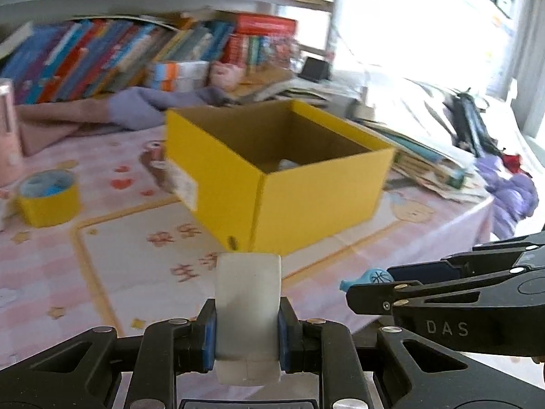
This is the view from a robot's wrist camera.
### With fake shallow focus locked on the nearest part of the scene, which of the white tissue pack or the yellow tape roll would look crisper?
The white tissue pack.

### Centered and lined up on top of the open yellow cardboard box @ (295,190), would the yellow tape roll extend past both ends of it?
No.

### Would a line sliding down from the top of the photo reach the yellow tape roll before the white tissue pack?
Yes.

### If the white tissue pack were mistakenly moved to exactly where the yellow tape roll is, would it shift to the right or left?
Left.

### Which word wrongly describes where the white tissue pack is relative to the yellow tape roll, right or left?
Left.

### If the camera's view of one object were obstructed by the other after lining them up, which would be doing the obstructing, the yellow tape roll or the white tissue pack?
The white tissue pack.

